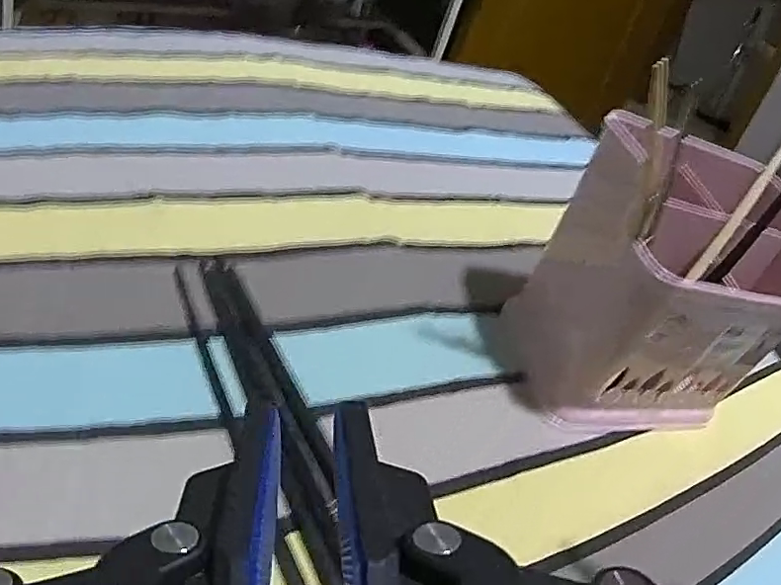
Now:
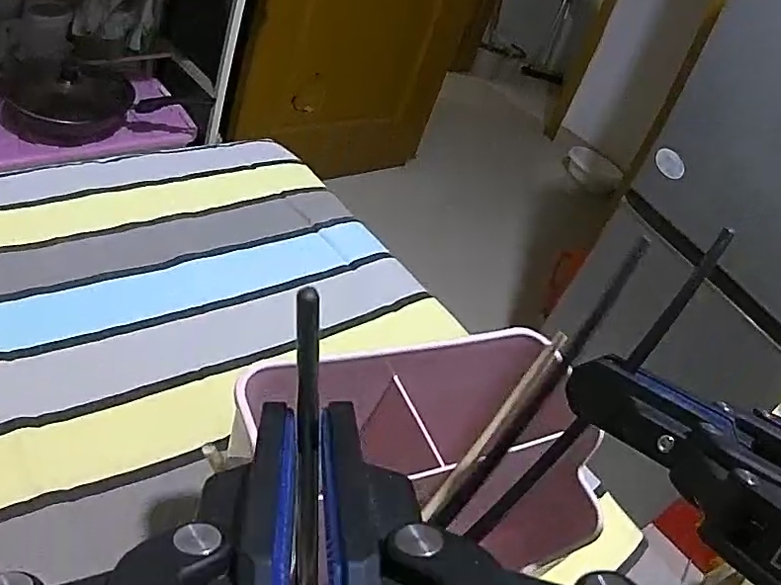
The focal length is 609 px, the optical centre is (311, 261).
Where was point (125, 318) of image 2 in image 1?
[432, 152]
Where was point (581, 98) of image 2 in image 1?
[747, 142]
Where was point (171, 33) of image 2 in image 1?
[384, 8]
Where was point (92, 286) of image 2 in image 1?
[401, 126]
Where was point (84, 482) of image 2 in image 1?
[413, 242]
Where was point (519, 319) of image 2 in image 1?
hidden
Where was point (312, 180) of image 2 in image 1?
[558, 107]
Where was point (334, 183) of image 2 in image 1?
hidden
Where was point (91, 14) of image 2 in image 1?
out of view
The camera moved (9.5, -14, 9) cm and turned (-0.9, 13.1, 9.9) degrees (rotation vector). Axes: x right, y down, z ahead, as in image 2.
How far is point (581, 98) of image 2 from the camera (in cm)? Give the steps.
In image 1: (747, 142)
Lens distortion: too large to triangulate
Estimated depth ≈ 276.3 cm
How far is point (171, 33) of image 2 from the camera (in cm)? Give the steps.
In image 1: (384, 8)
Lens distortion: too large to triangulate
Estimated depth ≈ 153.2 cm
